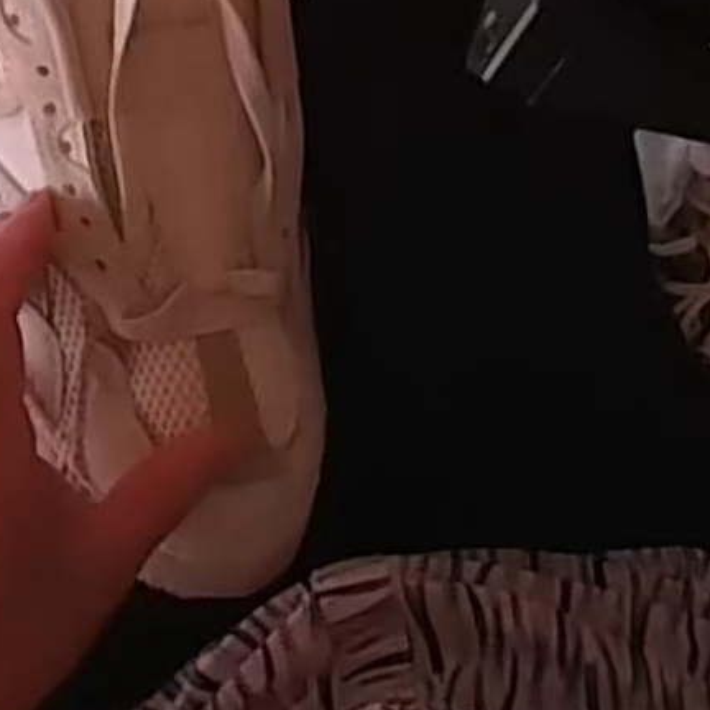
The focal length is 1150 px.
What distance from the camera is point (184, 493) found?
0.35 meters

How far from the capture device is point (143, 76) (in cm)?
33.9

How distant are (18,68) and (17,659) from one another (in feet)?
0.55

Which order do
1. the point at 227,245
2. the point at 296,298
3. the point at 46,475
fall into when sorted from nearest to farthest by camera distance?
the point at 46,475, the point at 227,245, the point at 296,298

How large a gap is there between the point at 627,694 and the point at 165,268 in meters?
0.20

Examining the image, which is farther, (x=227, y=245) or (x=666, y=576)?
(x=666, y=576)

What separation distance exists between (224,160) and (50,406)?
0.10m

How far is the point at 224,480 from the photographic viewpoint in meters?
0.36

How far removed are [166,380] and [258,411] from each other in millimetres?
31

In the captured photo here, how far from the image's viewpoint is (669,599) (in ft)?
1.31

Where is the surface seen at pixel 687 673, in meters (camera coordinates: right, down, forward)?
(0.108, 0.103, 0.372)

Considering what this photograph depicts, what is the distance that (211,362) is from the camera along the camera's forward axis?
36.2 centimetres

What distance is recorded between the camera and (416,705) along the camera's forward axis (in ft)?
1.09

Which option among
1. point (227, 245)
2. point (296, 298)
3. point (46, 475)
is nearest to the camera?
point (46, 475)

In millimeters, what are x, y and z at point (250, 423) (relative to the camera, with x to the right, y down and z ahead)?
(-33, 21, 364)

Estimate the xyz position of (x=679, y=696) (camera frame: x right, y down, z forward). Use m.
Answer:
(0.102, 0.107, 0.362)

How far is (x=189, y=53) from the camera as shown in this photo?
0.34 meters

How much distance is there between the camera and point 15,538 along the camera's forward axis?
0.32 meters

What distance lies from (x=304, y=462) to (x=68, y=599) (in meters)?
0.10

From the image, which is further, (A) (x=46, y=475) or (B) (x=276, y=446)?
(B) (x=276, y=446)

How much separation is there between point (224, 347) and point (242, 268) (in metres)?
0.03

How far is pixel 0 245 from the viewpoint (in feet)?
1.08

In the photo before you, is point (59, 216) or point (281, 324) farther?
point (281, 324)
